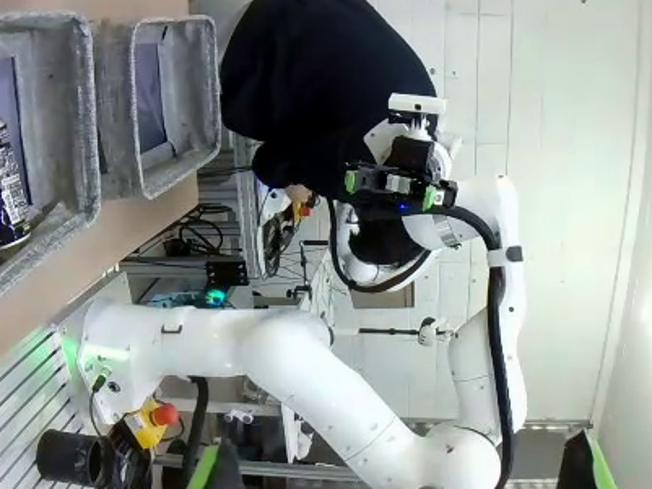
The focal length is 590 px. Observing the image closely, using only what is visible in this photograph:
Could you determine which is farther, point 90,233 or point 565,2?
point 565,2

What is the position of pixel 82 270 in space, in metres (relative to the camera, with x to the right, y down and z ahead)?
(-0.302, 0.027, 0.689)

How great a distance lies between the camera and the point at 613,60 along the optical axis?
10.361 ft

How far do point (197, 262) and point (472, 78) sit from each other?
2119 mm

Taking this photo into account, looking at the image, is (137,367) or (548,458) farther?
(548,458)

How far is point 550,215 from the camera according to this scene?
11.543ft

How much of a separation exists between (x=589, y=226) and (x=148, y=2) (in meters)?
3.300

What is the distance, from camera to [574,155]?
133.16 inches

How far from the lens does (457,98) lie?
3.419 meters

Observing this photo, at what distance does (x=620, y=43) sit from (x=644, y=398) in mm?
2158

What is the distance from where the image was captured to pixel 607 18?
10.128 feet

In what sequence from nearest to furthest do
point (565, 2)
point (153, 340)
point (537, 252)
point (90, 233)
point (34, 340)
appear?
1. point (90, 233)
2. point (34, 340)
3. point (153, 340)
4. point (565, 2)
5. point (537, 252)

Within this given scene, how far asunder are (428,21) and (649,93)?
1.394 m

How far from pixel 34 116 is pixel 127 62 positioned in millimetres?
124

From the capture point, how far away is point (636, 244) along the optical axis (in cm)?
338.8

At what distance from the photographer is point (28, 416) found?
0.763 metres

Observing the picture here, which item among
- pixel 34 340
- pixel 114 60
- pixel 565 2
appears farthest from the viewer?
pixel 565 2

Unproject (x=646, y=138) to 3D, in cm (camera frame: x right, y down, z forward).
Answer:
(191.7, -68.1, 318.2)

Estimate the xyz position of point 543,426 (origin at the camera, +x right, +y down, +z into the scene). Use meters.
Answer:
(1.602, 1.326, 4.001)

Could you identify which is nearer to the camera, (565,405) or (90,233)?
(90,233)

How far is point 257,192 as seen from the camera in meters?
1.985

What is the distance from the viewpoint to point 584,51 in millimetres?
3183

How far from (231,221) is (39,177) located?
6.190 ft
